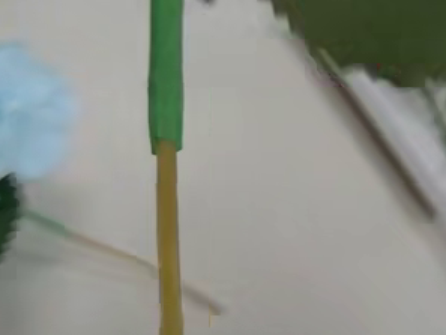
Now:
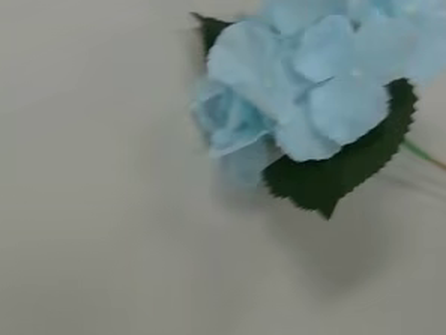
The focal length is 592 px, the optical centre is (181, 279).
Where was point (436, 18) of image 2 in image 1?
[42, 115]
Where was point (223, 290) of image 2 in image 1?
out of view
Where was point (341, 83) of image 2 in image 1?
out of view
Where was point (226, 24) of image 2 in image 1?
out of view
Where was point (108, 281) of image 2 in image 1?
out of view
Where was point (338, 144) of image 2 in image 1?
out of view
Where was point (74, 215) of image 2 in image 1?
out of view
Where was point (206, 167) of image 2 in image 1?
out of view
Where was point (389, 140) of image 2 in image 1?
out of view
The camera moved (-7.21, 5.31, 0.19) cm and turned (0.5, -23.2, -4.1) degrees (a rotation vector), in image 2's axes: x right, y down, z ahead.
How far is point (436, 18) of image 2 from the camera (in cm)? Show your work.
Match in image 1: (42, 115)
Lens distortion: small
Corrected for the turn = (42, 115) rotated by (-0.5, 23.2, 4.1) degrees = (297, 121)
Parallax in x = 297 − 436 = -139 px
Pixels from centre = 297 − 181 = 116 px
Depth = (focal length × move right − pixels from centre × move ahead) ÷ parallax = (592 × (-7.21) − 116 × 0.19) ÷ (-139) = (-4268.32 − 22.04) ÷ (-139) = -4290.36 ÷ (-139) = 30.9 cm
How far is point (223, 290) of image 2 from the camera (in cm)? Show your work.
Match in image 1: out of view, so can't triangulate
Depth ≈ 31.8 cm
